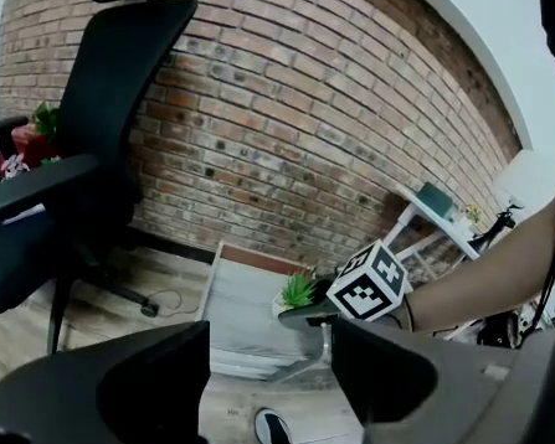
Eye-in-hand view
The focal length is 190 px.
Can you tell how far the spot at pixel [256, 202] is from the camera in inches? around 31.4 inches
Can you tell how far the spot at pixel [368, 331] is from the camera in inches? around 2.6 inches
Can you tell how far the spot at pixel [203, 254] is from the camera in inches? around 36.8 inches
